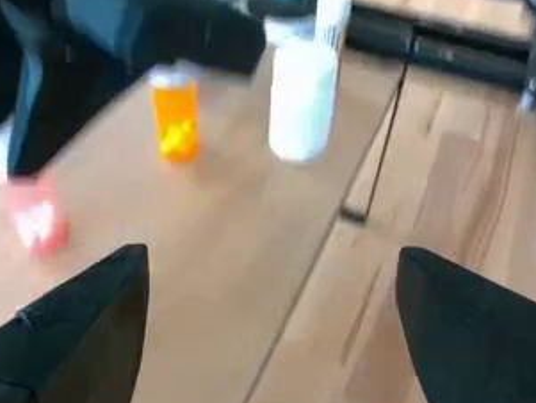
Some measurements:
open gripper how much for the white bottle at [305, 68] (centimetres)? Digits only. 3.2
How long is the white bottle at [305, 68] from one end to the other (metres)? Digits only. 0.067
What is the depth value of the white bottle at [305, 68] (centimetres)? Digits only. 28.9
